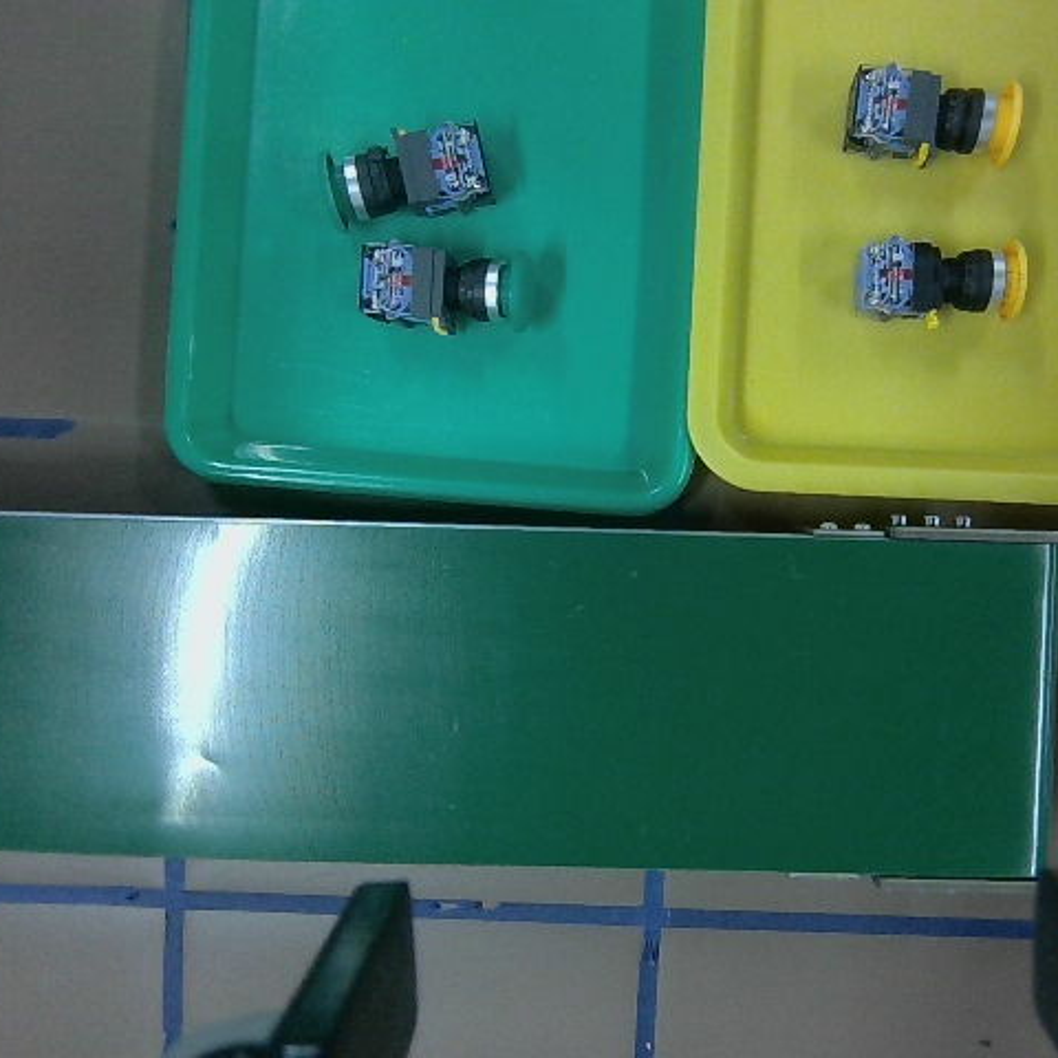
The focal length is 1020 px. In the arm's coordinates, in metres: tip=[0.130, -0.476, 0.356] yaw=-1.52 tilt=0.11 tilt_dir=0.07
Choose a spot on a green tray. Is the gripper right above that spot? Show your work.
Green tray: at (594, 378)
Where the gripper would land: (673, 669)
Offset right in the image: about -0.036 m
Offset up in the image: about 0.139 m
Image right, in the arm's axes = (cos(yaw), sin(yaw)) = (cos(-1.52), sin(-1.52)) = (0.051, -0.999)
Image up, in the arm's axes = (-sin(yaw), cos(yaw)) = (0.999, 0.051)
Move = offset right * image right + offset up * image up = -0.036 * (0.051, -0.999) + 0.139 * (0.999, 0.051) = (0.137, 0.043) m
Goal = tip + move = (0.130, -0.476) + (0.137, 0.043) = (0.267, -0.433) m
Distance to move = sqrt(0.137^2 + 0.043^2) = 0.144 m
Lined up (within 0.02 m)? 0.144 >= 0.02, so no
